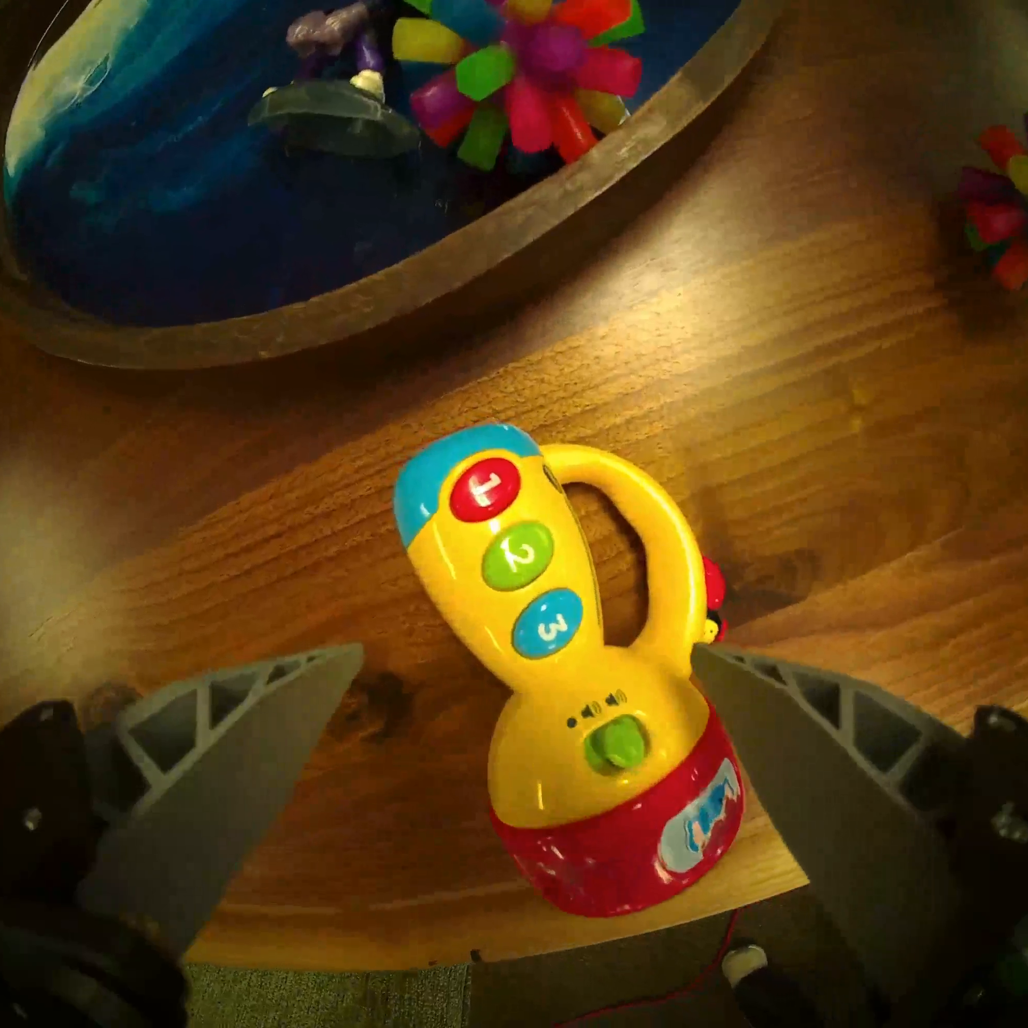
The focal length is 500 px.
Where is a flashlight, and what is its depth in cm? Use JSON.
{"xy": [551, 645], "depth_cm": 14.2}
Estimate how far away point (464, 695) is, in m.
0.203
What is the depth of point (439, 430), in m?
0.193
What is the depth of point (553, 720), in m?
0.136
